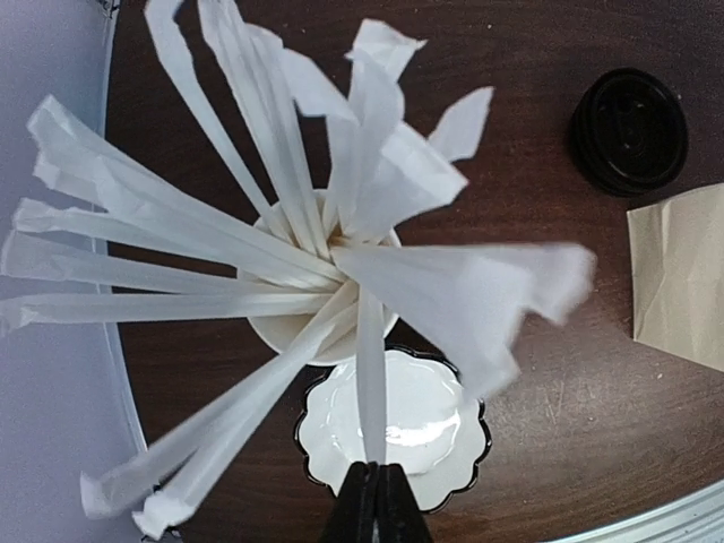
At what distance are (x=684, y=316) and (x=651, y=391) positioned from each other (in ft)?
0.379

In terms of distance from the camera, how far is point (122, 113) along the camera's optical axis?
1.035 feet

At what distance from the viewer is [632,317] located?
27.2cm

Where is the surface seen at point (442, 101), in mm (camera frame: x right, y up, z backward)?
(58, 148, -282)

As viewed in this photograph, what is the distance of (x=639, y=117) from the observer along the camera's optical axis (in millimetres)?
217

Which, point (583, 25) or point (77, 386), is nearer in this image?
point (583, 25)

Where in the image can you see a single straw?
(371, 385)

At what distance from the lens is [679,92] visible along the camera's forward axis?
10.01 inches

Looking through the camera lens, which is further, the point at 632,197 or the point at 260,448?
the point at 260,448

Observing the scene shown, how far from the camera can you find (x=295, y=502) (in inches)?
12.24

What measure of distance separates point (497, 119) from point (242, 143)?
0.214 meters

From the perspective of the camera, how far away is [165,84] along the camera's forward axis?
30.9 centimetres

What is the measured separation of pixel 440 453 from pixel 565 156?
259 mm

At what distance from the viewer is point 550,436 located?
28.4 centimetres

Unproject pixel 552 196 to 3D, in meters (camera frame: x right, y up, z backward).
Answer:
(0.145, 0.070, -0.276)

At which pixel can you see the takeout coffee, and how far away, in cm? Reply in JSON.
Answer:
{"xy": [627, 130], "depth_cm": 22.2}

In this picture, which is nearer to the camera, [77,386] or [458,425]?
[458,425]

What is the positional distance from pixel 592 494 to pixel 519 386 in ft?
0.480

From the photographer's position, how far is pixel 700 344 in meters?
0.179
